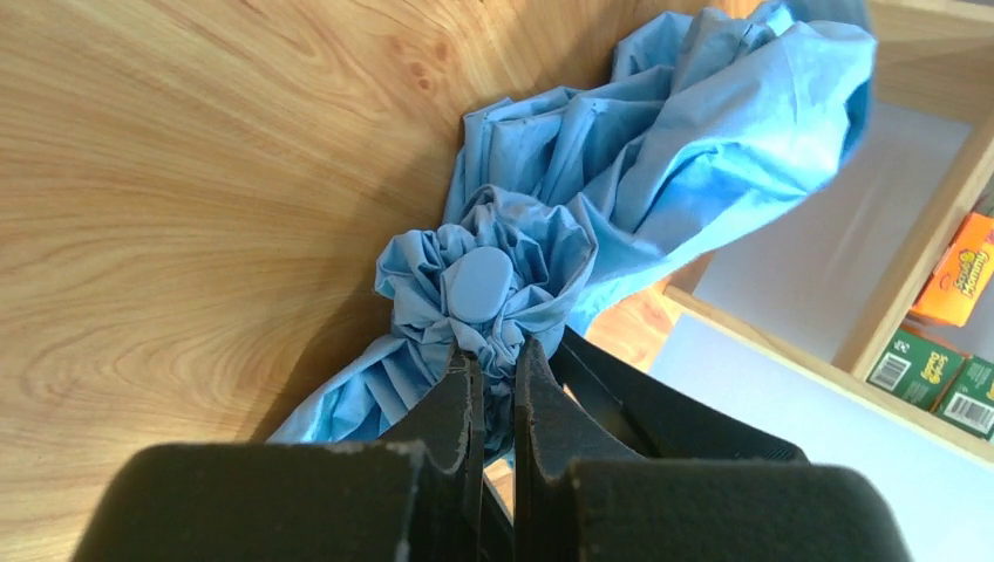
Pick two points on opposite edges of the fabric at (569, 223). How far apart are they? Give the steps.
Actual size ≈ 8.3 cm
Edges: (476, 112), (628, 294)
Size in pixels = √((628 − 476)² + (294 − 112)²) = 237 px
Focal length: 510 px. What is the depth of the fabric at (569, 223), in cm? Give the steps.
Depth = focal length × actual size ÷ size in pixels = 510 × 8.3 ÷ 237 = 17.9 cm
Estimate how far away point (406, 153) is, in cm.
16.5
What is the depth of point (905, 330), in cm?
53.2
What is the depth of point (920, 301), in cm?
48.9
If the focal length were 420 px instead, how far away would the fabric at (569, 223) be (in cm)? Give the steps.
Depth = focal length × actual size ÷ size in pixels = 420 × 8.3 ÷ 237 = 14.7 cm
